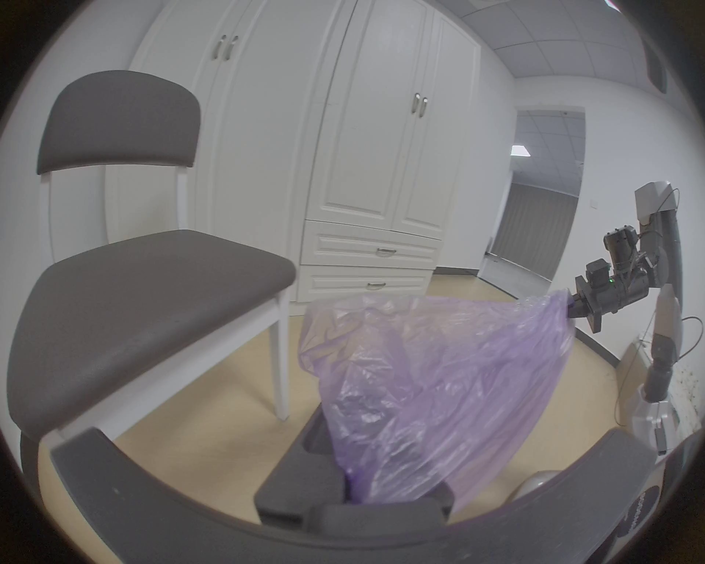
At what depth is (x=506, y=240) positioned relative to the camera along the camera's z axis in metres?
5.29

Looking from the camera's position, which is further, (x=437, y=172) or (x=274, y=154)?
(x=437, y=172)

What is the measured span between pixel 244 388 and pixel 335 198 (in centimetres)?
72.9

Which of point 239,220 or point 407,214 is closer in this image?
point 239,220

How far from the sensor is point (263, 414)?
1.398 feet

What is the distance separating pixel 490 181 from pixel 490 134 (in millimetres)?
532

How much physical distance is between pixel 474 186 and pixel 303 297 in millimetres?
2023

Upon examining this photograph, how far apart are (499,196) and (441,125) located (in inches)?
75.24

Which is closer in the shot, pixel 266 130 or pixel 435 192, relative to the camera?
pixel 266 130

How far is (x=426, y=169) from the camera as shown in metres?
0.79

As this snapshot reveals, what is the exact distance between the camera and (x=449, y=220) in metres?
0.99

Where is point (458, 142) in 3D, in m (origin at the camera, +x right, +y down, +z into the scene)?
(0.562, -0.744, 0.778)

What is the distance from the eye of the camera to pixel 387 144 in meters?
0.67

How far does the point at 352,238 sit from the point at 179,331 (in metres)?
0.73

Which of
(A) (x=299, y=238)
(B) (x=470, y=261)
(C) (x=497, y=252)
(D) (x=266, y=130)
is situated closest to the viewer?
(D) (x=266, y=130)

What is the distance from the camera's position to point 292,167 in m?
0.59

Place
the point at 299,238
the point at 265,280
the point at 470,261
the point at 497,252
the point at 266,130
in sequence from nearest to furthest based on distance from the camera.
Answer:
the point at 265,280 → the point at 266,130 → the point at 299,238 → the point at 470,261 → the point at 497,252

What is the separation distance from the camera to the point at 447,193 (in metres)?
0.90

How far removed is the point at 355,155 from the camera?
648 mm

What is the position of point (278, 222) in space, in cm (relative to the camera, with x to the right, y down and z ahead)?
(-27.2, -22.2, 65.6)

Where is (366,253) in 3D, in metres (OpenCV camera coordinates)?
(0.064, -0.136, 0.859)

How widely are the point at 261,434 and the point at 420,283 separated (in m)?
1.05

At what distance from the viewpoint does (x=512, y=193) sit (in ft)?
15.66
